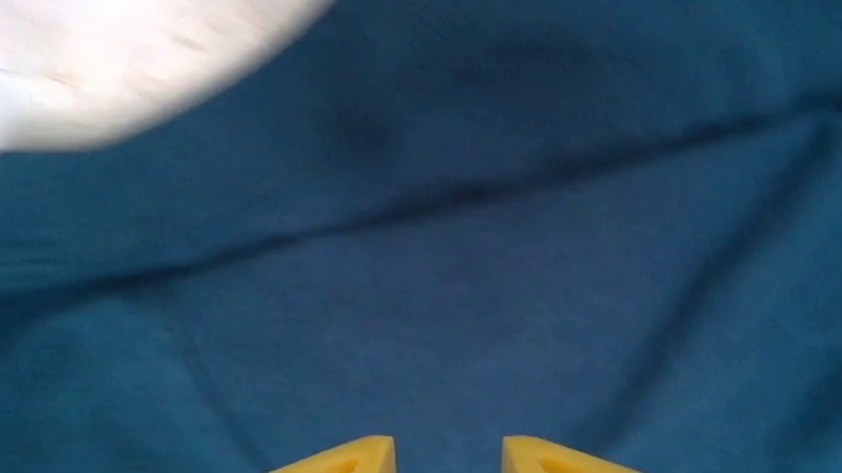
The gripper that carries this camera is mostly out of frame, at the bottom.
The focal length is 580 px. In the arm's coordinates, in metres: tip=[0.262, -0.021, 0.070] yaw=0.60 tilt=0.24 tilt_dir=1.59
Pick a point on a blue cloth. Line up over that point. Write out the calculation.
Blue cloth: pixel (578, 184)
Going straight down, the gripper lands at: (418, 335)
Error right in the picture ≈ 0.039 m
Error up in the picture ≈ 0.038 m
Picture right, in the arm's axes = (cos(yaw), sin(yaw)) = (cos(0.60), sin(0.60)) = (0.825, 0.565)
Picture up, in the arm's axes = (-sin(yaw), cos(yaw)) = (-0.565, 0.825)
Move = error right * picture right + error up * picture up = 0.039 * (0.825, 0.565) + 0.038 * (-0.565, 0.825) = (0.011, 0.053) m
New position = tip + move = (0.262, -0.021) + (0.011, 0.053) = (0.273, 0.032) m
Distance to move = sqrt(0.011^2 + 0.053^2) = 0.054 m
Lined up before moving (within 0.02 m)? 0.054 >= 0.02, so no
